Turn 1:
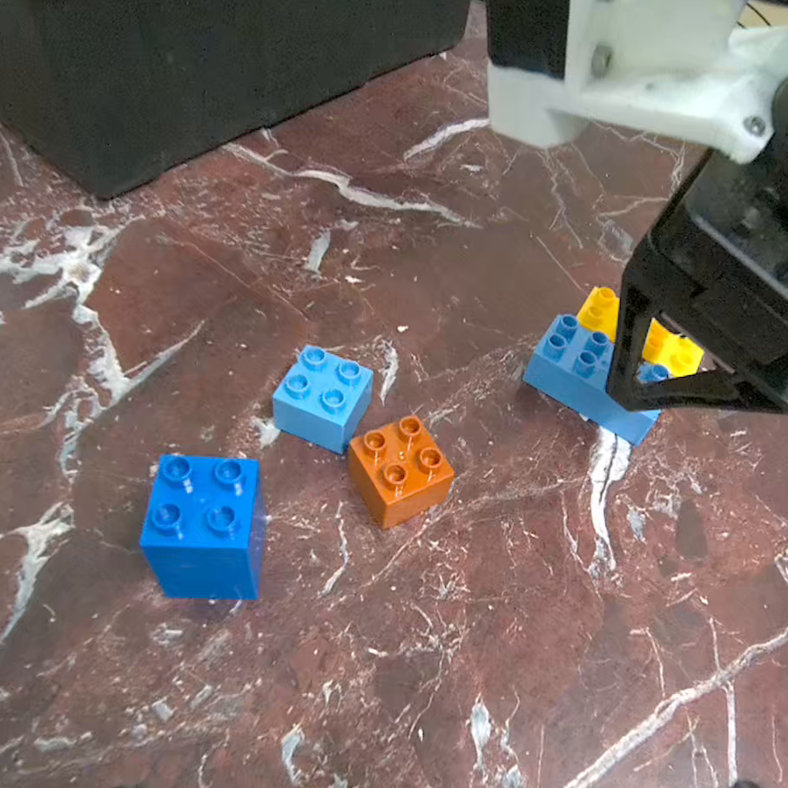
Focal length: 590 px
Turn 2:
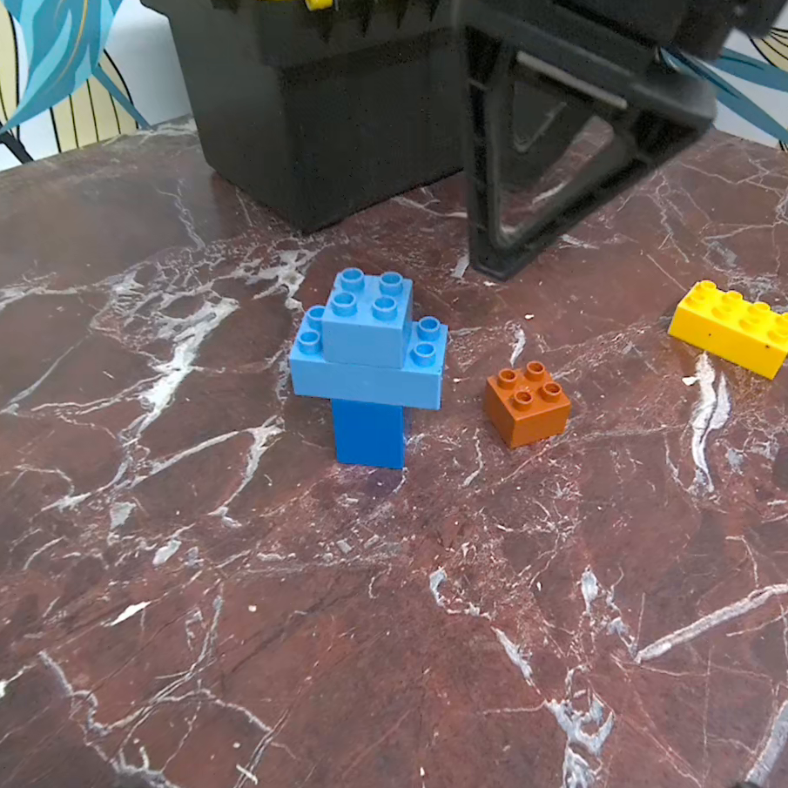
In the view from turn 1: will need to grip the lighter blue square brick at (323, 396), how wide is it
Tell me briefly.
The physical width of the lighter blue square brick at (323, 396) comes out to 3.6 cm.
